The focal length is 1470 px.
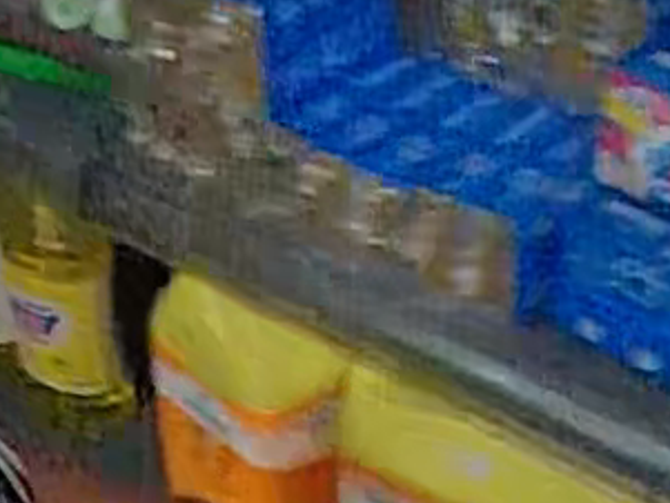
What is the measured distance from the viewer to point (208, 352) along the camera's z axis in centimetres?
95.6

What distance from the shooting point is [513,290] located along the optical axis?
0.734 m

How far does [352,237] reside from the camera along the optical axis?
0.764 meters

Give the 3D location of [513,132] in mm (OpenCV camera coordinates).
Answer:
(92, -61, 756)

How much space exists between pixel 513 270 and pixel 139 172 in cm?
26.0

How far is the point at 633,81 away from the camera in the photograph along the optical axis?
705 mm

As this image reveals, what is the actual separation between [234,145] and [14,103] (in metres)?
0.189

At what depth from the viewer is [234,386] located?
95.6 centimetres

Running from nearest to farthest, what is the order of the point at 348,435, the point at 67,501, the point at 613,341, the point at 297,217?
the point at 67,501, the point at 613,341, the point at 297,217, the point at 348,435

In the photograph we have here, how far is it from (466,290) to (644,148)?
11.9 centimetres

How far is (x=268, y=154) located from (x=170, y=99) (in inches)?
3.11

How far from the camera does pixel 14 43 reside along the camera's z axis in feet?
3.125

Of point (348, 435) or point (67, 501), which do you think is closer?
point (67, 501)

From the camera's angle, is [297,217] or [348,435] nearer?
[297,217]

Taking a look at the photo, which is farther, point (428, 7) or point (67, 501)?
point (428, 7)

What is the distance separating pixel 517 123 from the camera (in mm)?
756

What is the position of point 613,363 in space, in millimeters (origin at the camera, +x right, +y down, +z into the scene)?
(136, 55, 710)

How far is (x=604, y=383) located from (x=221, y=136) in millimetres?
262

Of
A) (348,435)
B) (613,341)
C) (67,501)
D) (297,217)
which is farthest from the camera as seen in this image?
(348,435)

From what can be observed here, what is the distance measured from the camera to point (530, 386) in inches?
28.96

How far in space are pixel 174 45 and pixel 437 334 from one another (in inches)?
8.75

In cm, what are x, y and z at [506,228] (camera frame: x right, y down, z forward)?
(8.5, -1.2, 72.5)

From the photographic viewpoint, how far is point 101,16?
3.075 feet
